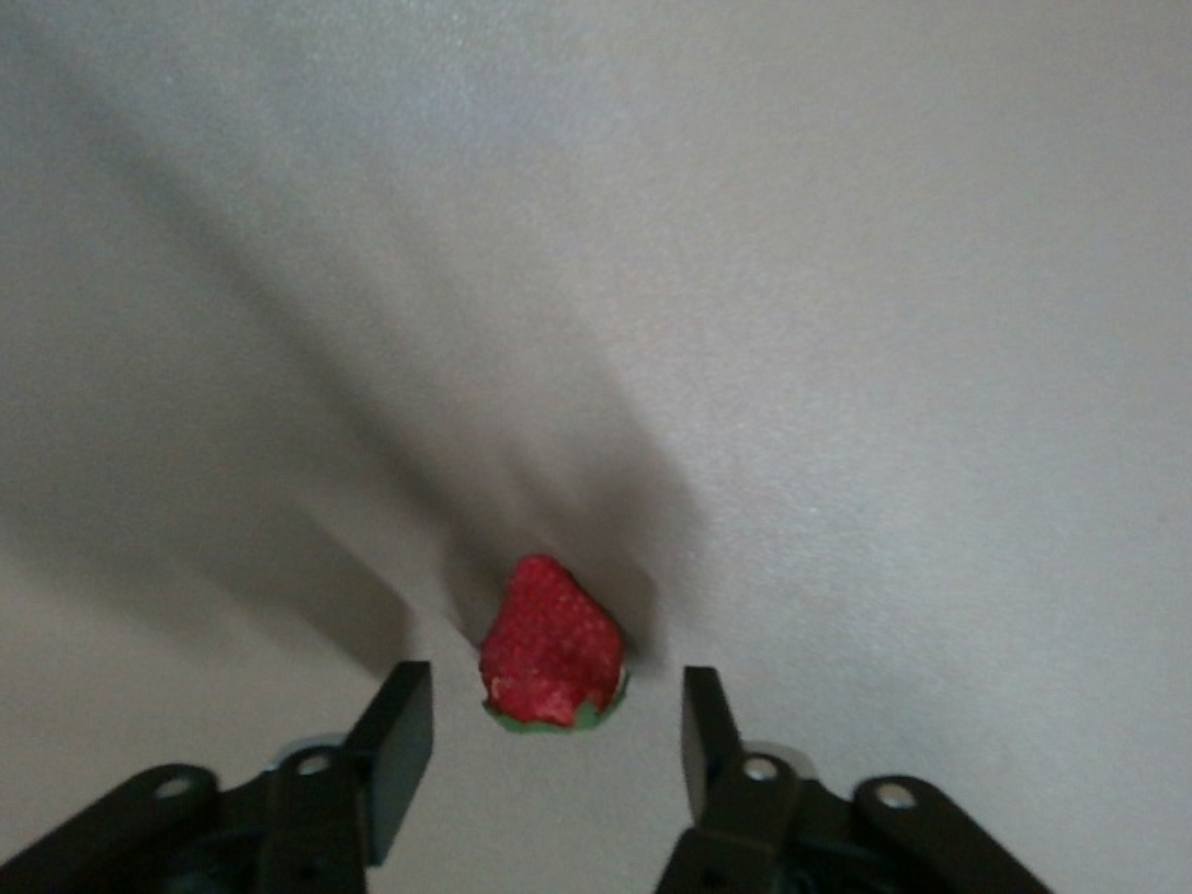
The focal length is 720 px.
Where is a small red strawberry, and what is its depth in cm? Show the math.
Position in the image: (552, 652)
Edges: (527, 721), (582, 591)
Size in pixels = sqrt((582 - 527)^2 + (721 - 591)^2) = 141 px
Physical size: about 2.9 cm
Depth = focal length * physical size / size in pixels = 720 * 2.9 / 141 = 14.8 cm
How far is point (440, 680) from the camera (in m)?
0.164
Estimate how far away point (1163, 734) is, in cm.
18.2
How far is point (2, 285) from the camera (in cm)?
13.7
